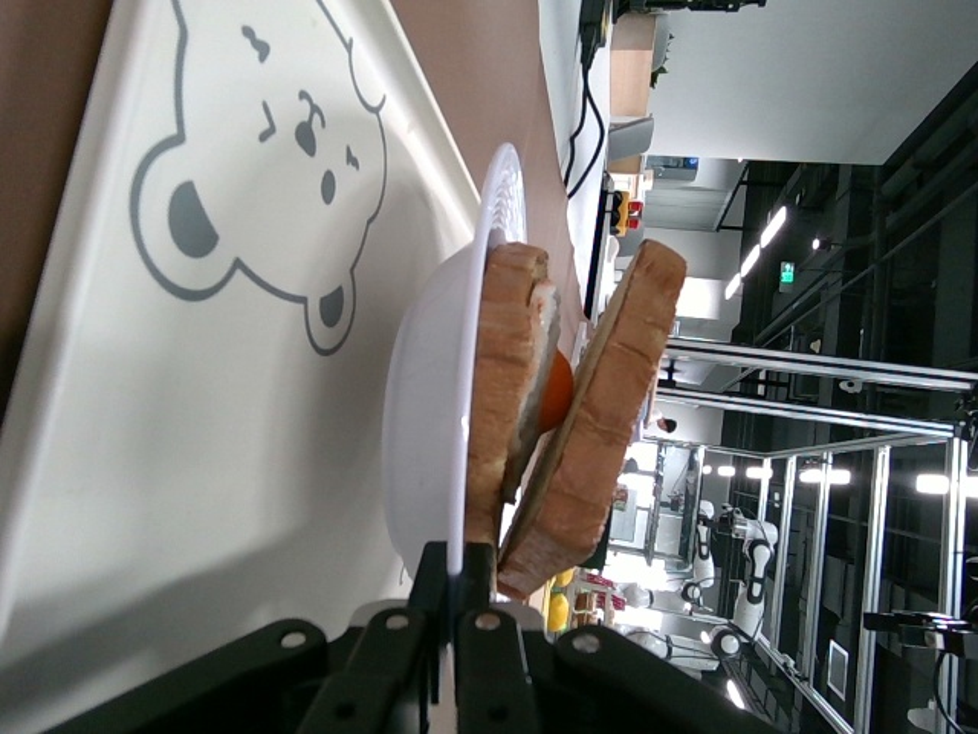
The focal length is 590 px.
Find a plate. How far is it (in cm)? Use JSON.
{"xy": [433, 360], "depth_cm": 15.7}
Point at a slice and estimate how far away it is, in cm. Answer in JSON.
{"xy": [558, 526], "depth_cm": 16.5}
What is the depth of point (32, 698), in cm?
10.8
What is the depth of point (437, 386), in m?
0.154
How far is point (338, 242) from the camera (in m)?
0.200
